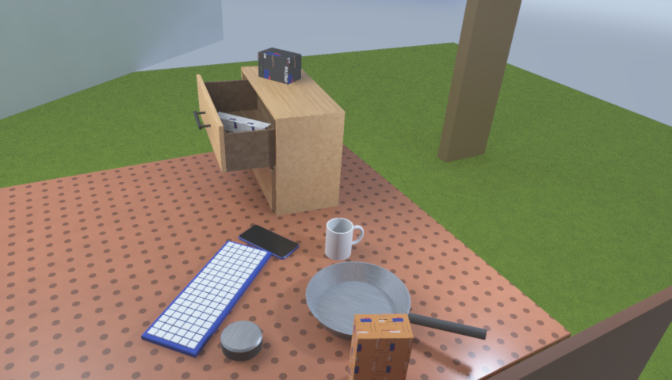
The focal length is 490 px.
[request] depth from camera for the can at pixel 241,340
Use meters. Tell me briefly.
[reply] Somewhere near 0.99 m.
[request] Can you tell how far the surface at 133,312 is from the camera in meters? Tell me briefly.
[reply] It's 1.08 m away.
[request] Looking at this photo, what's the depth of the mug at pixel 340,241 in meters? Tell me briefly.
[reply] 1.25 m, roughly.
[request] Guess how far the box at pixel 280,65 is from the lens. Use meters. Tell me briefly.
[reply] 1.50 m from the camera.
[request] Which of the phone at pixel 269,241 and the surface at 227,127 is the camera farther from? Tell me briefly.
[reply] Looks like the surface at 227,127.
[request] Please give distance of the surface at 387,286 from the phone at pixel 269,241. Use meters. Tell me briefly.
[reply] About 0.35 m.
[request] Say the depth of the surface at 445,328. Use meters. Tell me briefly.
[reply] Looks like 1.03 m.
